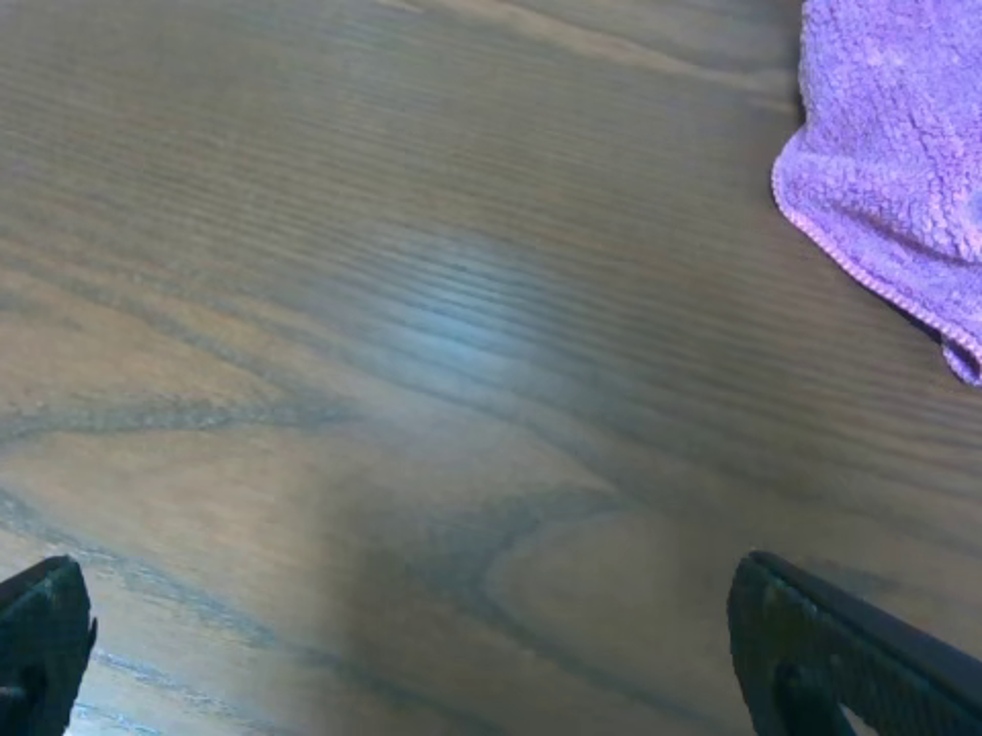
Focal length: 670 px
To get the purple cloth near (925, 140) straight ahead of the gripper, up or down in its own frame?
up
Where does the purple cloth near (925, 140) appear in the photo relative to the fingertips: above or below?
above
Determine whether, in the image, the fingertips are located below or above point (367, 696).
above
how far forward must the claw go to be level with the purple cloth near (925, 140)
~17.0 centimeters
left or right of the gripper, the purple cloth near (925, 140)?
right
